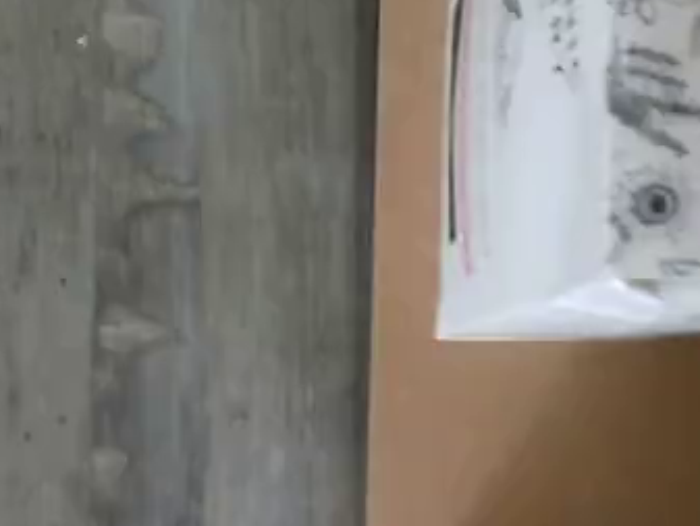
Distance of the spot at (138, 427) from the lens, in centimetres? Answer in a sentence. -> The spot at (138, 427) appears at a camera distance of 43.9cm.
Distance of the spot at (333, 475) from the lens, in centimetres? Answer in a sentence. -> The spot at (333, 475) appears at a camera distance of 44.5cm.
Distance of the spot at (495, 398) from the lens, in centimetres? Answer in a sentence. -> The spot at (495, 398) appears at a camera distance of 38.1cm.
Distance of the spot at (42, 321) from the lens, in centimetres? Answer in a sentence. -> The spot at (42, 321) appears at a camera distance of 43.9cm.
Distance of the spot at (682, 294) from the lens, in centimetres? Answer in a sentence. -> The spot at (682, 294) appears at a camera distance of 20.4cm.
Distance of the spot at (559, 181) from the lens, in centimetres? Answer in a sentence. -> The spot at (559, 181) appears at a camera distance of 23.1cm.
